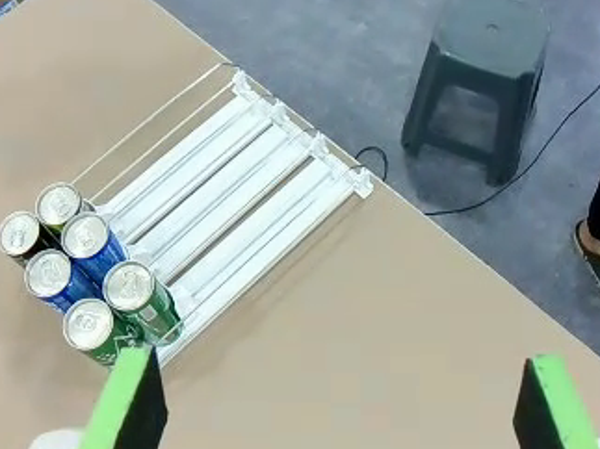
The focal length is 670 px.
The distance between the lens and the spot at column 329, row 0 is 2.1 metres.
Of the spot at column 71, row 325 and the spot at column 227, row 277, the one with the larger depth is the spot at column 227, row 277.
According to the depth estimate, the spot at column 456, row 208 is 1.8 metres from the camera.
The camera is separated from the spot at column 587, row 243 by 1.6 metres.
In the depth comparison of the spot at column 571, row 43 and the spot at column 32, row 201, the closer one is the spot at column 32, row 201.
